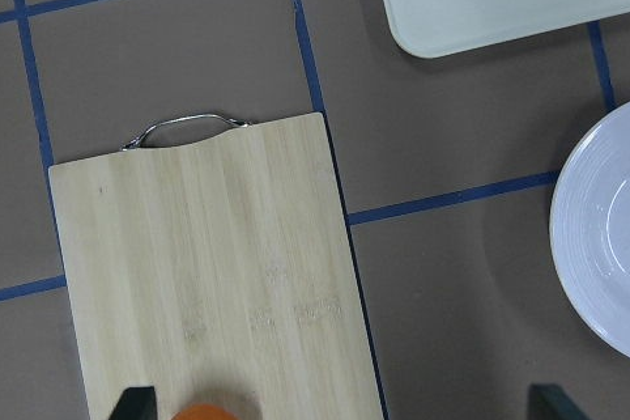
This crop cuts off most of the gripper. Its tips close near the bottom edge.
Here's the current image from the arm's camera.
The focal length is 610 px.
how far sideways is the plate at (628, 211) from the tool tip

0.262m to the right

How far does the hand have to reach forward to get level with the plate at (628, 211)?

0.340m

